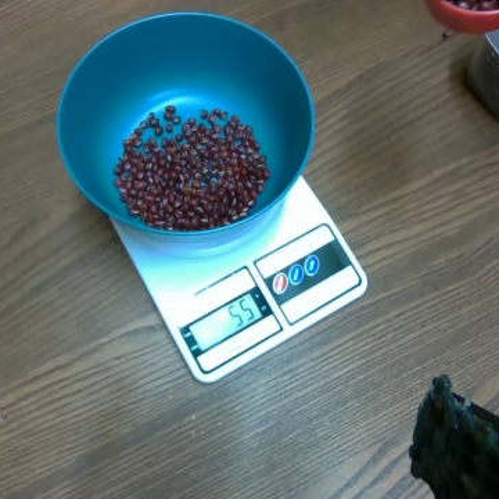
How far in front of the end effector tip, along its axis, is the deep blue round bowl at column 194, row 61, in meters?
0.306 m.
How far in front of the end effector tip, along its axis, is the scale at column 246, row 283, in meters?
0.226 m.
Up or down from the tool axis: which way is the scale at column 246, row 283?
Down.
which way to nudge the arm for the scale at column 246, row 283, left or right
Right.
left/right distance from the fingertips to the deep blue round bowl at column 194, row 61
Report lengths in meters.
0.012 m left.
